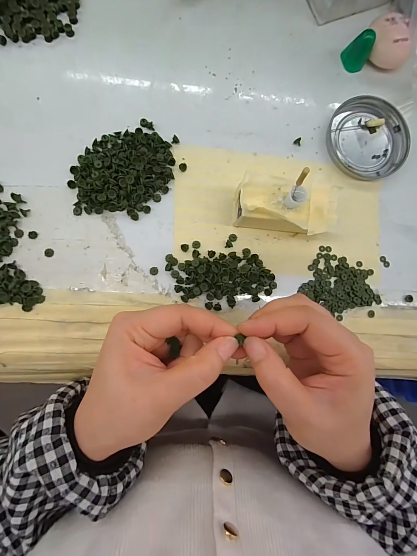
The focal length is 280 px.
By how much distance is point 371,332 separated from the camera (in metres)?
0.252

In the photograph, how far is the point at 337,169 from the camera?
26.5cm

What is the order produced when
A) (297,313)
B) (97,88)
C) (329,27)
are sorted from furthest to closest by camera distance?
(329,27) > (97,88) > (297,313)

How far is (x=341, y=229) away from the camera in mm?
258

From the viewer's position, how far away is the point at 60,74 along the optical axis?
248mm

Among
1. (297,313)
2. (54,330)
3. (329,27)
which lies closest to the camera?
(297,313)

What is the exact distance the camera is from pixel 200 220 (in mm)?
249

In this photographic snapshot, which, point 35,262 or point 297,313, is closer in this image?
point 297,313

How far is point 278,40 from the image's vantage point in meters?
0.272

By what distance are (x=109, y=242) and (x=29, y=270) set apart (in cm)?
6.9

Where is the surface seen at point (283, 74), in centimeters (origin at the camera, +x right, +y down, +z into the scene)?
(7.2, -19.8, 27.1)

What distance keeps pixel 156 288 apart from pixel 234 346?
95mm

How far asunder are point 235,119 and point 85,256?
0.608 feet

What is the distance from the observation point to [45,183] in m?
0.238

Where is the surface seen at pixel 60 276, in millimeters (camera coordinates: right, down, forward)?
(-124, -1, 233)

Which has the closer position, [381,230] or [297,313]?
[297,313]

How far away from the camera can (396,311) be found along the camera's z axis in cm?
25.9

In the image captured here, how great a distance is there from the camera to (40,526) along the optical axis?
0.187 meters

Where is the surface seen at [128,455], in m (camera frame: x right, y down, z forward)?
(-0.059, 0.130, 0.204)

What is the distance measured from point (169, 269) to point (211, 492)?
172mm

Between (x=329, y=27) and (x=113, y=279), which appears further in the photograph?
(x=329, y=27)

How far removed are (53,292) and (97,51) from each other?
0.727 ft

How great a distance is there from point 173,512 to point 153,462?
0.038 meters
